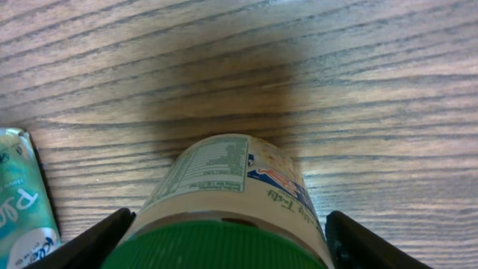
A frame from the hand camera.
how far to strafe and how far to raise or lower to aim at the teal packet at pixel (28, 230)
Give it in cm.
10.3 cm to the left, 2.2 cm down.
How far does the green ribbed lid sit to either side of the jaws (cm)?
0.6 cm to the left.
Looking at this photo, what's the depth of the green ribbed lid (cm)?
5.0 cm.
